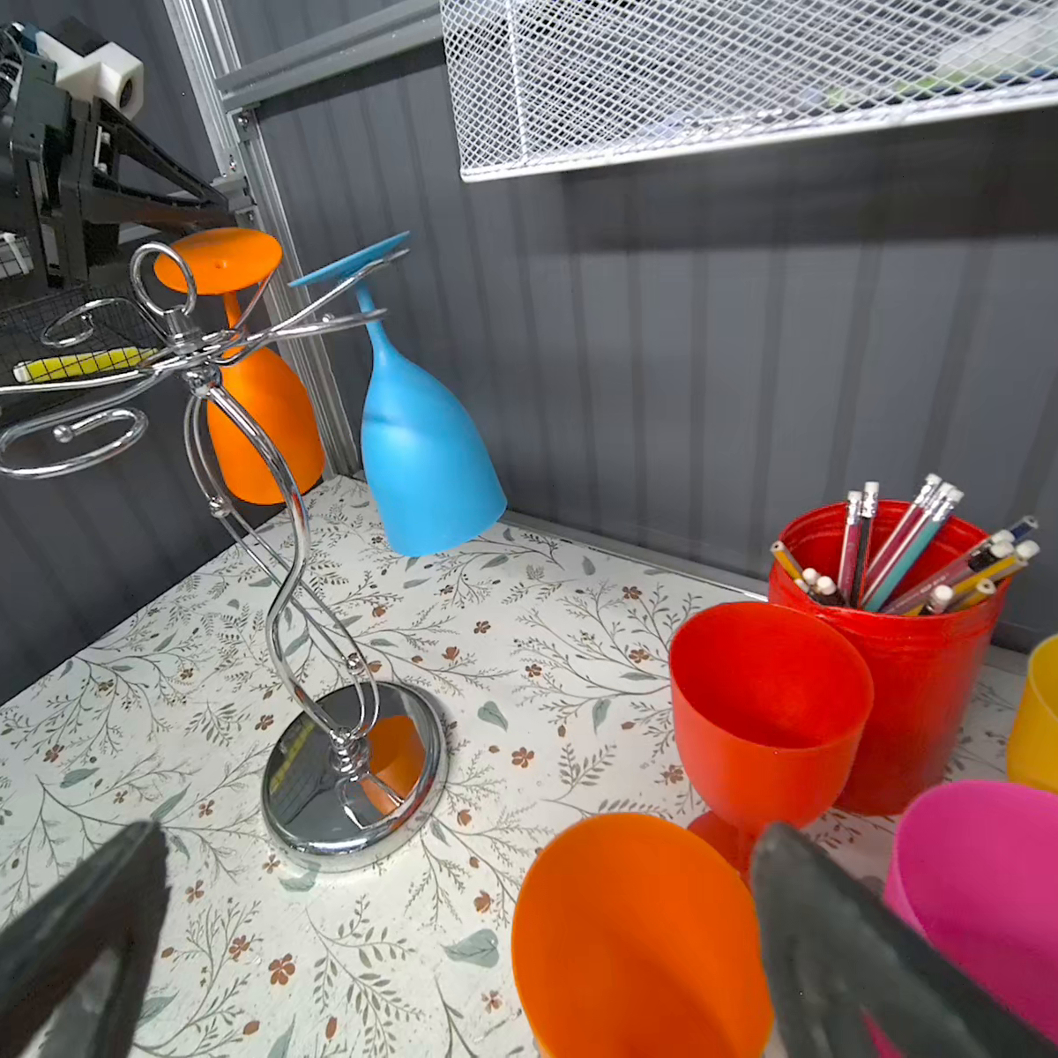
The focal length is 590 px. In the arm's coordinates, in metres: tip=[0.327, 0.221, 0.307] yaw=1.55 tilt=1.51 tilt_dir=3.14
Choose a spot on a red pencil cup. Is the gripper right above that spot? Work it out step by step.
Red pencil cup: pixel (922, 655)
Where the gripper would land: below the image
Gap right in the image ≈ 0.212 m
Gap up in the image ≈ 0.166 m
Image right, in the arm's axes = (cos(yaw), sin(yaw)) = (cos(1.55), sin(1.55)) = (0.021, 1.000)
Image up, in the arm's axes = (-sin(yaw), cos(yaw)) = (-1.000, 0.021)
Move = gap right · image right + gap up · image up = 0.212 · (0.021, 1.000) + 0.166 · (-1.000, 0.021) = (-0.162, 0.215) m
Target = tip + move = (0.327, 0.221) + (-0.162, 0.215) = (0.165, 0.436) m
Distance to move = √((-0.162)² + 0.215²) = 0.269 m
Lined up (within 0.02 m)? 0.269 ≥ 0.02, so no
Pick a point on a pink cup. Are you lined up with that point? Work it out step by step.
Pink cup: pixel (1033, 890)
Where the gripper would land: below the image
Gap right in the image ≈ 0.186 m
Gap up in the image ≈ 0.065 m
Image right, in the arm's axes = (cos(yaw), sin(yaw)) = (cos(1.55), sin(1.55)) = (0.021, 1.000)
Image up, in the arm's axes = (-sin(yaw), cos(yaw)) = (-1.000, 0.021)
Move = gap right · image right + gap up · image up = 0.186 · (0.021, 1.000) + 0.065 · (-1.000, 0.021) = (-0.061, 0.187) m
Target = tip + move = (0.327, 0.221) + (-0.061, 0.187) = (0.266, 0.408) m
Distance to move = √((-0.061)² + 0.187²) = 0.197 m
Lined up (within 0.02 m)? 0.197 ≥ 0.02, so no
